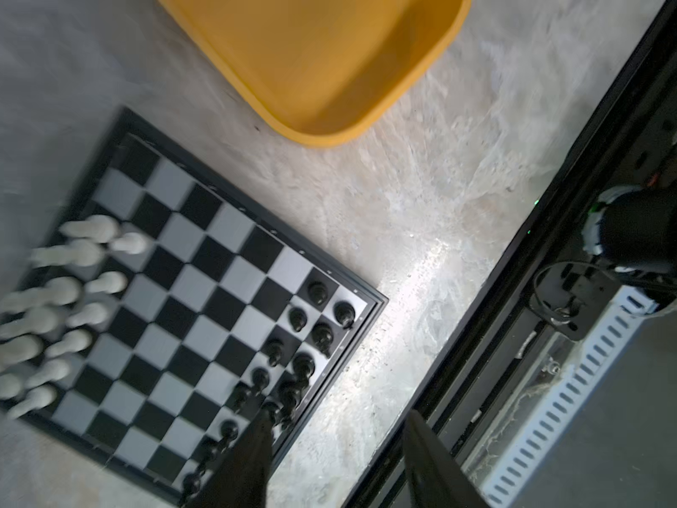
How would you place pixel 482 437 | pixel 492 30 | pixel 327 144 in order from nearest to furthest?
pixel 327 144
pixel 492 30
pixel 482 437

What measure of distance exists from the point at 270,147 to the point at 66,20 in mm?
177

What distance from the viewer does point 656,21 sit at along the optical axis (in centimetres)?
26.2

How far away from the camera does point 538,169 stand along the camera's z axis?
0.863 feet

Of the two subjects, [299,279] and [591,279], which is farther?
[591,279]

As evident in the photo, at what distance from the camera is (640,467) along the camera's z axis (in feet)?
0.973

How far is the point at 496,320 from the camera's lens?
0.272 meters

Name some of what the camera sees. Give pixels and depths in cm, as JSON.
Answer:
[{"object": "black rows", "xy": [288, 365], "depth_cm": 24.0}]

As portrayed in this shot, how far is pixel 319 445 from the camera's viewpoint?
27.2cm

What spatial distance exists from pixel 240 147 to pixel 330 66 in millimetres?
97

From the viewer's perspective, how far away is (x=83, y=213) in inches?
8.56

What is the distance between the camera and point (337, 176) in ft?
0.816

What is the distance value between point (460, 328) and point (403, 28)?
251 mm

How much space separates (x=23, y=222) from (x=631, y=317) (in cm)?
55.5

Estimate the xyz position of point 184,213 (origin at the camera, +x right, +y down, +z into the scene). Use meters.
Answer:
(-0.121, -0.029, 0.223)

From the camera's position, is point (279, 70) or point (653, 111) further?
point (653, 111)

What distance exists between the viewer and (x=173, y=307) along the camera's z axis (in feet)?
0.749

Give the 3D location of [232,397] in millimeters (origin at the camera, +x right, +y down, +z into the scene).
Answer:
(-91, 114, 239)
